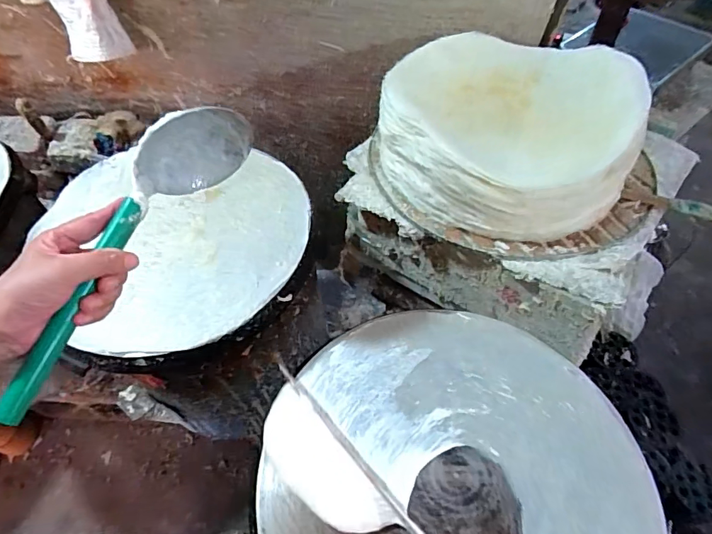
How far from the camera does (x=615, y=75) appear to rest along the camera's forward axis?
2.033 ft

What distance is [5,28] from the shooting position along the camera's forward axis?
0.928 m

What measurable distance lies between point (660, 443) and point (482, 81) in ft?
2.355

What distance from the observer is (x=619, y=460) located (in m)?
0.447

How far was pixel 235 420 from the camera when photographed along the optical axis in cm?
82.4

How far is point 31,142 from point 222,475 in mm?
975

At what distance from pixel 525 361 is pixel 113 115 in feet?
3.155

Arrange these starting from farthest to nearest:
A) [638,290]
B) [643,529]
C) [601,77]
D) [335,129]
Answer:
1. [335,129]
2. [638,290]
3. [601,77]
4. [643,529]

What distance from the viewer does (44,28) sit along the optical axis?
92.6cm

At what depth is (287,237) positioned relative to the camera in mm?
639

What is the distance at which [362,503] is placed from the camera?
0.415 m

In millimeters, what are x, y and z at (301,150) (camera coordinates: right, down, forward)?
(-145, -308, 1195)

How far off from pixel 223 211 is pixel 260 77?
1.557 feet

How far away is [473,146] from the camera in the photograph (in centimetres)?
63.0

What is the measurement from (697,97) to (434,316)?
3.542 ft

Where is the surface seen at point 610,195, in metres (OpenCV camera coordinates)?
(0.361, -0.101, 0.638)

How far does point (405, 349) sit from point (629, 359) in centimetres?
64.3

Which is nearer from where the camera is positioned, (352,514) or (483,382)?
(352,514)

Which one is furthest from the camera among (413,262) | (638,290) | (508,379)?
(638,290)

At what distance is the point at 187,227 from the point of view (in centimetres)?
65.1

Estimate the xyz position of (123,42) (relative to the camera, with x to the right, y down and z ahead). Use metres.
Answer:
(-0.451, -0.436, 0.875)

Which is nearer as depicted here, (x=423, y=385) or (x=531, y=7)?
(x=423, y=385)

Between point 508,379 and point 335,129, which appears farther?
point 335,129
